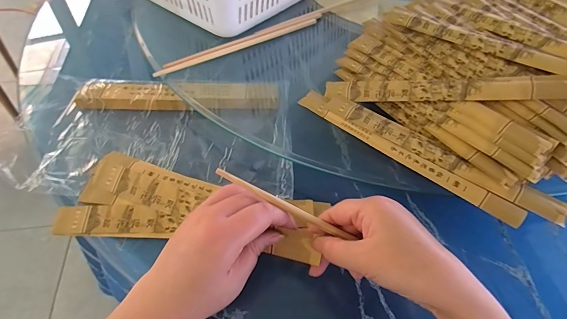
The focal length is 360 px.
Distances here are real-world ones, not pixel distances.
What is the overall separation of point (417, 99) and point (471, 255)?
172 millimetres

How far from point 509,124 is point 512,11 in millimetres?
174

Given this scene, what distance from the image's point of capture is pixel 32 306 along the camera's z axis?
38.82 inches

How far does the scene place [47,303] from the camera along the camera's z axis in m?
0.99

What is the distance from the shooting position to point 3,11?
1.88m

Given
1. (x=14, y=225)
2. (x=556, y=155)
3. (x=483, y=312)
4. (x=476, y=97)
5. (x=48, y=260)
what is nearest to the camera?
(x=483, y=312)

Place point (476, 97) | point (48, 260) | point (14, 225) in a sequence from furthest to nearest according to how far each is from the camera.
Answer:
point (14, 225) → point (48, 260) → point (476, 97)

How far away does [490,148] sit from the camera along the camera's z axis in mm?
350

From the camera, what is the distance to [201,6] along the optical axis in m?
0.49

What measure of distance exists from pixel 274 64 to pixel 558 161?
414 mm

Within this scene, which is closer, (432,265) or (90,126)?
(432,265)

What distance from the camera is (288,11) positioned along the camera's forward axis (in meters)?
0.57

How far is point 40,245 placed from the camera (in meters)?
1.09

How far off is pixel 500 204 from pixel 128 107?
43.2 cm

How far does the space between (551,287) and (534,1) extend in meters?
0.35

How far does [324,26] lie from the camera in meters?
0.66

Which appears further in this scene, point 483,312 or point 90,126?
point 90,126

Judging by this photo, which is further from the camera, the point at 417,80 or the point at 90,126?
the point at 90,126

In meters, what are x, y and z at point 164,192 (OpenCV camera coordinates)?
(-0.123, 0.034, 0.371)

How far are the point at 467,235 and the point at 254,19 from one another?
0.40 meters

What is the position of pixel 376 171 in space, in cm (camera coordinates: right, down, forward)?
(10.7, 1.4, 40.8)

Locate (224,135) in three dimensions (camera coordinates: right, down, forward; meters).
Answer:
(-0.072, -0.029, 0.436)

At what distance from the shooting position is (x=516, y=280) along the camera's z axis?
0.34 m
